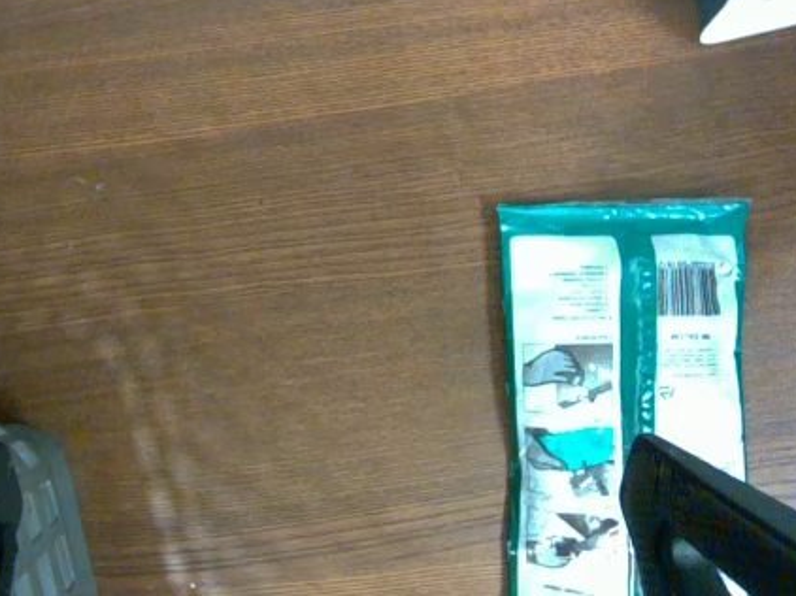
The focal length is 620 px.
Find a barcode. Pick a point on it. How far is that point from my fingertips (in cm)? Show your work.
Where the fingertips would meet: at (319, 474), depth ≈ 9.5 cm
Barcode: at (685, 276), depth ≈ 34.7 cm
Ahead = object depth - fingertip depth = 34.7 - 9.5 = 25.2 cm
Right of the fingertips ≈ 20.6 cm
Down from the fingertips ≈ -2.3 cm
Distance = √(ahead² + right² + down²) = √(25.2² + 20.6² + (-2.3)²) = 32.6 cm
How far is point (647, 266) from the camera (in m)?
0.348
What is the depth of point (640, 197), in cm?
36.7
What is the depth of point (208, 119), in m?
0.387
